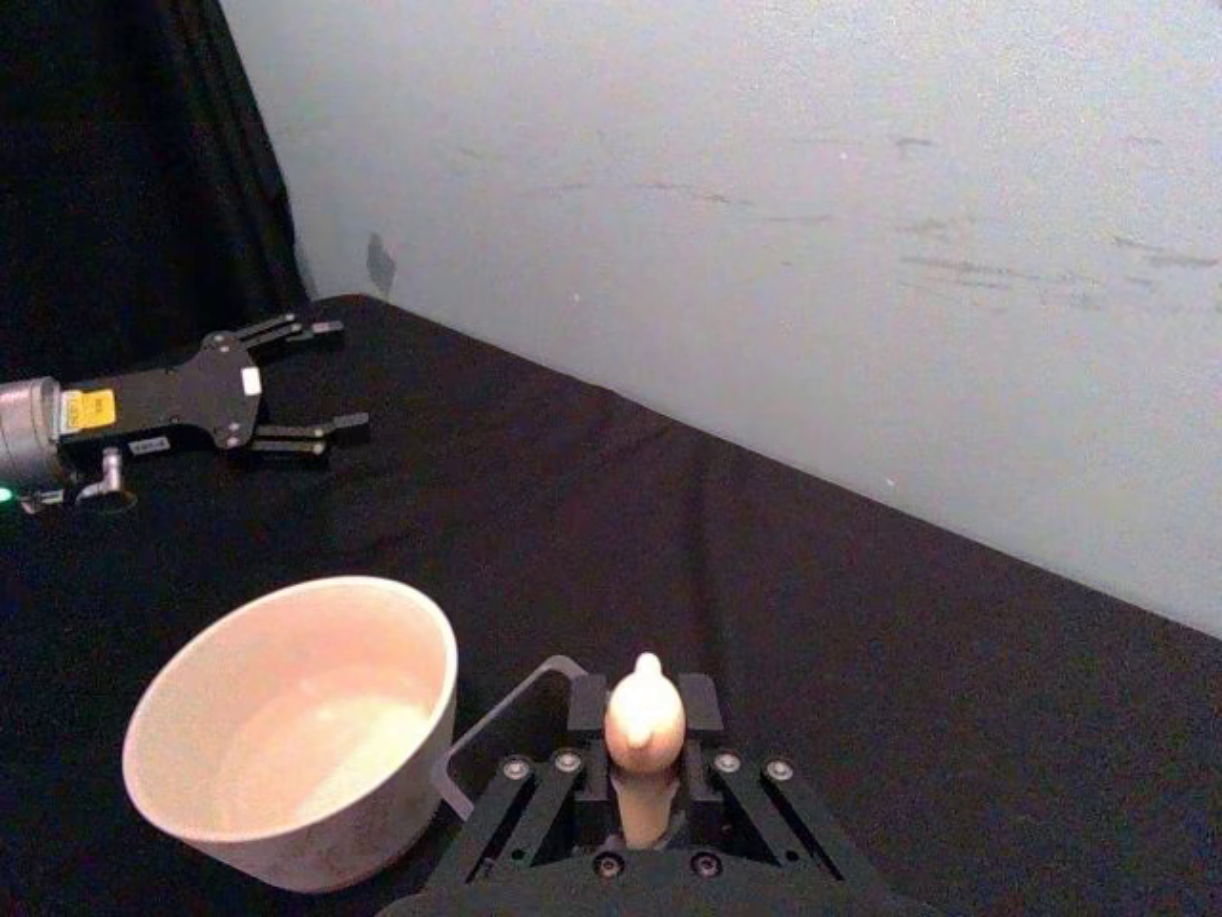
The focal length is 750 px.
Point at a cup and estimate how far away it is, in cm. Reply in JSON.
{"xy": [296, 725], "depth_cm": 35.5}
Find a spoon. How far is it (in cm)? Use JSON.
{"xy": [646, 736], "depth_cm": 13.8}
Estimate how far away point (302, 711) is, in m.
0.359
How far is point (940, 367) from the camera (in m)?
0.419
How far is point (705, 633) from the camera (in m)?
0.404
